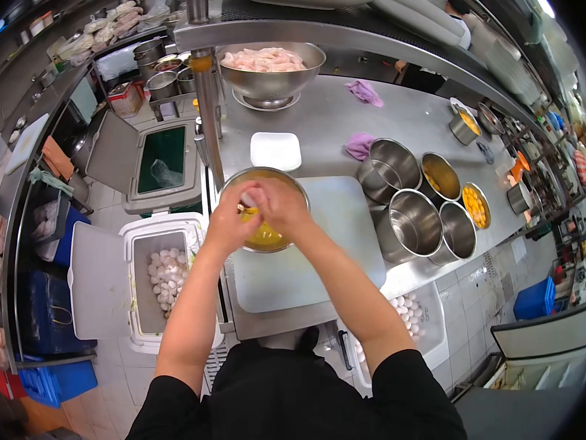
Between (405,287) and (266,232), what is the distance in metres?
0.455

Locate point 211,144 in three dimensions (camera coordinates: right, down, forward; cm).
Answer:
(-14.9, -14.0, 37.9)

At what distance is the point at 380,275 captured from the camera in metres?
0.572

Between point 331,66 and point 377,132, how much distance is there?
56.47 inches

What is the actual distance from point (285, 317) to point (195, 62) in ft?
1.801

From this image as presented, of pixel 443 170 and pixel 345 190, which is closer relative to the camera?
pixel 345 190

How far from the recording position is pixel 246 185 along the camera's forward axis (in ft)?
1.264

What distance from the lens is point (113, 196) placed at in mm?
1490

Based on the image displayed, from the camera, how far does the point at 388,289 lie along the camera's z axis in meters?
0.588

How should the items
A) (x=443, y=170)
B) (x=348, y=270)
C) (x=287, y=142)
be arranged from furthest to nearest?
(x=443, y=170), (x=287, y=142), (x=348, y=270)

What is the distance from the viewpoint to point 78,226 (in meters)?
0.494

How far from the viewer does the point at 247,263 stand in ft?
1.679

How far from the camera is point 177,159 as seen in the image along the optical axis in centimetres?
112.3

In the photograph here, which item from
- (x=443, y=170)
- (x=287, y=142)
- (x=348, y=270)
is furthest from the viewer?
(x=443, y=170)

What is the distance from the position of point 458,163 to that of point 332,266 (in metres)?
1.008

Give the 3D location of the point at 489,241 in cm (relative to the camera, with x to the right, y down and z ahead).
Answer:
(93.9, 9.6, 75.8)

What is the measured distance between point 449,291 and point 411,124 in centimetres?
165.1

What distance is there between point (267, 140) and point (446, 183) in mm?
716

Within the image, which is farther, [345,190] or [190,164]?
[190,164]

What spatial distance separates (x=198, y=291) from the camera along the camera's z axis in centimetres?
33.3

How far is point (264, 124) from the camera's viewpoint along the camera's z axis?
0.780m

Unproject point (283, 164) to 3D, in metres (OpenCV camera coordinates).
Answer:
(-0.025, -0.160, 0.633)

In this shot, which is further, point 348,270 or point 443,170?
point 443,170
